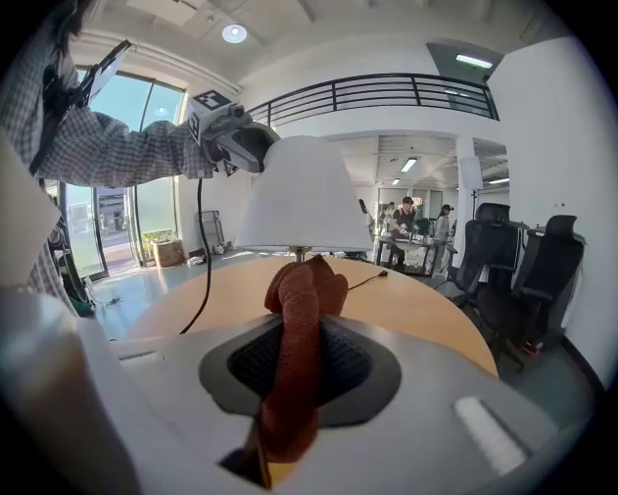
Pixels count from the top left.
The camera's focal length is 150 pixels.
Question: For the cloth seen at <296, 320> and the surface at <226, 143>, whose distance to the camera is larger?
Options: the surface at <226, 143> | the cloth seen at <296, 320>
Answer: the surface at <226, 143>

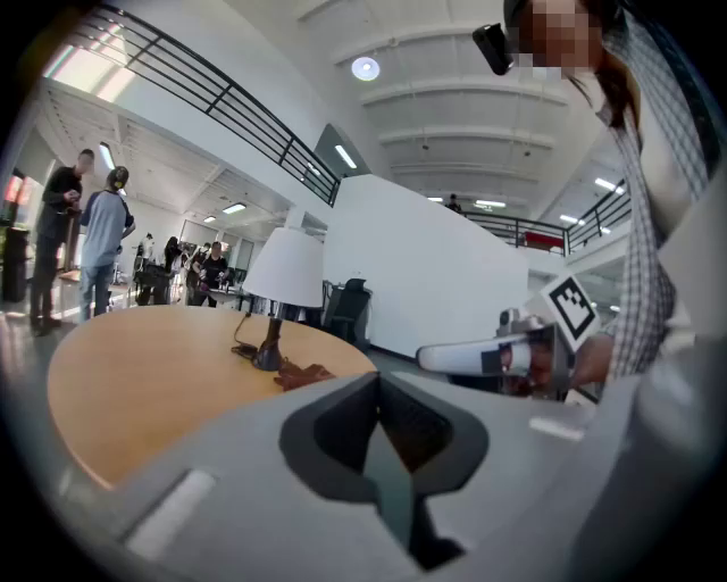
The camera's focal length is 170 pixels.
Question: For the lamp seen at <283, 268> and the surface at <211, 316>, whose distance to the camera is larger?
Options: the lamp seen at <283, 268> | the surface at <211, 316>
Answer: the surface at <211, 316>

